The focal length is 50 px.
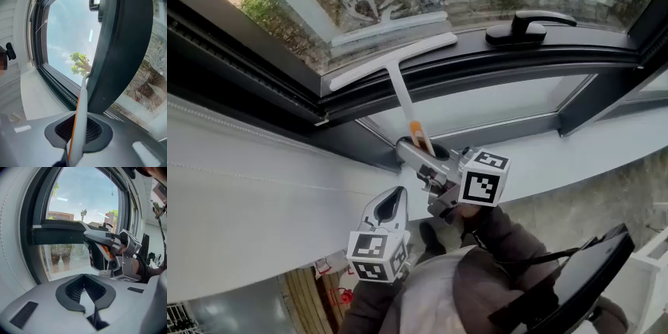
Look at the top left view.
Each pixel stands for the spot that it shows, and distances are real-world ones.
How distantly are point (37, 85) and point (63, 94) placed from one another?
0.966 ft

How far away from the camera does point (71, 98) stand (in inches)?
11.29

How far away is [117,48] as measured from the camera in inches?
3.87

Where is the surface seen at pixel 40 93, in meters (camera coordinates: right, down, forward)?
(-0.325, 0.076, 0.335)

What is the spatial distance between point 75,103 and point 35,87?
1.291ft

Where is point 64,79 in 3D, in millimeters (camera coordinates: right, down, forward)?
(-148, -35, 402)

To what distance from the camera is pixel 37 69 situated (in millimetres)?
555

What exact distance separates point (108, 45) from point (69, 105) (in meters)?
0.323

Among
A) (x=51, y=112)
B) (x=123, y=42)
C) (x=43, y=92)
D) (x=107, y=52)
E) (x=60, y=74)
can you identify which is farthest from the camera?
(x=60, y=74)

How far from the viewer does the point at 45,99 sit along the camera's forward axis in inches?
12.27

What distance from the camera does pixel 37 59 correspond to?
19.79 inches

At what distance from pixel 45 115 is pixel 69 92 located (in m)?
0.200

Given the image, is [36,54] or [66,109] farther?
[36,54]

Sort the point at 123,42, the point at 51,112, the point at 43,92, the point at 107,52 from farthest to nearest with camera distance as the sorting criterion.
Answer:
the point at 43,92, the point at 51,112, the point at 107,52, the point at 123,42

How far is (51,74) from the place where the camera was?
1.387 ft

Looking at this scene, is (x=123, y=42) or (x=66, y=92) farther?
(x=66, y=92)

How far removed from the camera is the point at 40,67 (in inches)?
20.99

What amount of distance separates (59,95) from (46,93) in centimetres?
11.8

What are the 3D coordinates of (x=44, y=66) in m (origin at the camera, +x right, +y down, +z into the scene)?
(-0.467, -0.210, 0.537)

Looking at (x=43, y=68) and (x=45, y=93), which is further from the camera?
(x=43, y=68)

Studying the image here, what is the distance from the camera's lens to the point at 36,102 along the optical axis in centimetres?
27.6

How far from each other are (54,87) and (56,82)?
4.0cm

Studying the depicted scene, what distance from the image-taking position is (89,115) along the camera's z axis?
82 millimetres
